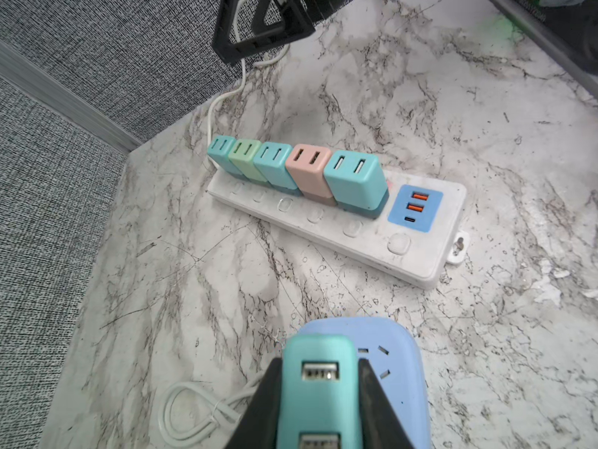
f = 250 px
Operator: What's the distance between the spot at pixel <432, 242> and the spot at pixel <338, 144>? I need it in centimeters.
Robot: 16.4
Operator: Can you tell how far the spot at pixel <466, 296> is from the camera? I need it in centimeters.
Robot: 17.6
Operator: camera to the spot at pixel <573, 136> distance pls
I need it in centimeters.
Robot: 18.3
